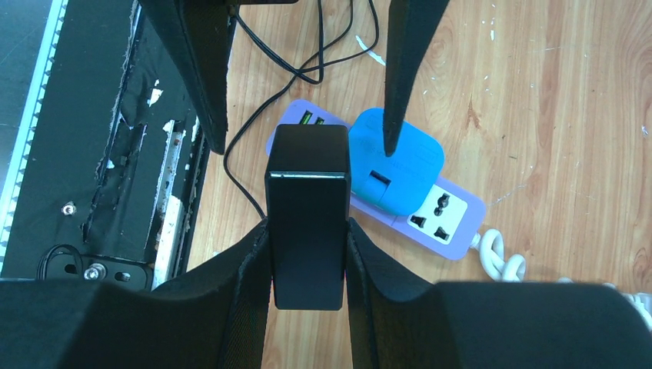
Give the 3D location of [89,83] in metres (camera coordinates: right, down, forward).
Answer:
(-0.178, -0.076, 0.250)

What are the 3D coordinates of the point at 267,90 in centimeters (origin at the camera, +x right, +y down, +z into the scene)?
(-4.4, -7.3, 26.2)

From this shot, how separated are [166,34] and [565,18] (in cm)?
32.4

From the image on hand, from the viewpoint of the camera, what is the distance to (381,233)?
25.7 cm

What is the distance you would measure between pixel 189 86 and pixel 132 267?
0.17m

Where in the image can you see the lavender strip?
(454,212)

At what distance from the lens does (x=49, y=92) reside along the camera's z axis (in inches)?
9.76

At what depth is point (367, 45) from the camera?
270 mm

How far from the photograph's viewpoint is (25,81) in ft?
0.82

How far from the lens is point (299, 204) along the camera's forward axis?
0.380 ft

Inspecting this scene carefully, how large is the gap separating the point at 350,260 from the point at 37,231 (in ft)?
0.82

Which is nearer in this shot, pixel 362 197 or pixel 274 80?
pixel 362 197

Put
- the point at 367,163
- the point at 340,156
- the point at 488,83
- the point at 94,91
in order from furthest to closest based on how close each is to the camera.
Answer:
the point at 488,83 → the point at 94,91 → the point at 367,163 → the point at 340,156

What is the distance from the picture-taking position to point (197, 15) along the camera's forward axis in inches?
5.12

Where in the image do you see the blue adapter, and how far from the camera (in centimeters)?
(397, 165), 21.4 centimeters

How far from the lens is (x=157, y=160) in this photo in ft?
0.83

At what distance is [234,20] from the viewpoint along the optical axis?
266mm

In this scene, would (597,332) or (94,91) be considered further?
(94,91)

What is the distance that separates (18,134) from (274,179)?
25.3 centimetres
